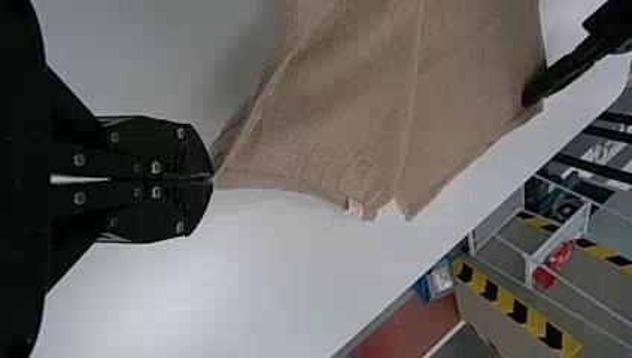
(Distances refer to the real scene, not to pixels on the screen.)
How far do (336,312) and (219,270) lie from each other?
0.220 metres

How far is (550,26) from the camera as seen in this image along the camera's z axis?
0.496 m

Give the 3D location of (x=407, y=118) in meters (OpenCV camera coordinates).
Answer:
(0.110, -0.075, 0.409)

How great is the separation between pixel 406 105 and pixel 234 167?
223mm

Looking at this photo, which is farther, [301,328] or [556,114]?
[556,114]

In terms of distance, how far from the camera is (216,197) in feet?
1.075

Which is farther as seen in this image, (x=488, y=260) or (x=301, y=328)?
(x=488, y=260)

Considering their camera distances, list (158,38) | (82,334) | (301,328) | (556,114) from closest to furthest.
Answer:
(158,38) → (82,334) → (301,328) → (556,114)

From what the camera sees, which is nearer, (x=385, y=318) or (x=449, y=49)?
(x=449, y=49)

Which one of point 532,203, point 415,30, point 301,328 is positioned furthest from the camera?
point 532,203

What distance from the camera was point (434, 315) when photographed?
2.533 meters

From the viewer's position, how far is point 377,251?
1.623 ft

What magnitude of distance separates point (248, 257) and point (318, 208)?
0.101 metres

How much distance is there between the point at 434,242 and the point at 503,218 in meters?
1.997

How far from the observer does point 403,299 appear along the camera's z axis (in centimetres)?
217.2

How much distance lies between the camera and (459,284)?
2.291 metres

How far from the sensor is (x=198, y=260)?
1.133 ft

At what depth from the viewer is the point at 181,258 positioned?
0.334 metres

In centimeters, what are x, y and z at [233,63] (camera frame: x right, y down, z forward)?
(-7.8, -10.1, 28.7)

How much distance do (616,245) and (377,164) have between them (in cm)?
238.5

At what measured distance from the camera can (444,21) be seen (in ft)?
1.277

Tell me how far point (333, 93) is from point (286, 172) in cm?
9.7

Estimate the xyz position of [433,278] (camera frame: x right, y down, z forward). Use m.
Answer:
(0.716, 0.642, 2.059)
